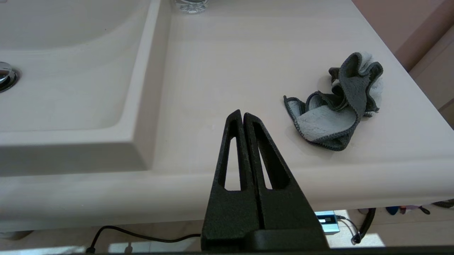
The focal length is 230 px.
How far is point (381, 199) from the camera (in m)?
0.264
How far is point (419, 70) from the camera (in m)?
0.739
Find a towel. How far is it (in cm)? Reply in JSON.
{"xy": [341, 103], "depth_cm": 26.5}
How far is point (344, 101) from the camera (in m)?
0.254
